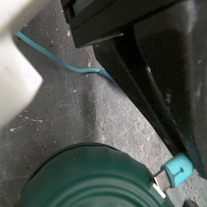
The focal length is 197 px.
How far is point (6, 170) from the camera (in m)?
0.178
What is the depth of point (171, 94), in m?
0.071
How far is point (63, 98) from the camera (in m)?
0.199
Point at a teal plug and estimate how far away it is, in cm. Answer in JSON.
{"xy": [177, 170], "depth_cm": 9.1}
